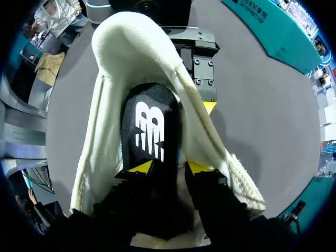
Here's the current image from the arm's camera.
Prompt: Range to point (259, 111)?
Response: Estimated at 13.9 cm.

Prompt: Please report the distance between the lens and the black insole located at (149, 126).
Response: 10.7 cm from the camera.

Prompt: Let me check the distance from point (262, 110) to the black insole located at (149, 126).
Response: It comes to 17.9 cm.

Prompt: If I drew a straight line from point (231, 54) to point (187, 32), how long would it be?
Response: Around 13.4 cm.

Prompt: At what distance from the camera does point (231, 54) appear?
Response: I'd say 16.0 cm.

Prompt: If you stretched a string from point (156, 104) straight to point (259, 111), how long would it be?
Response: My estimate is 16.3 cm.

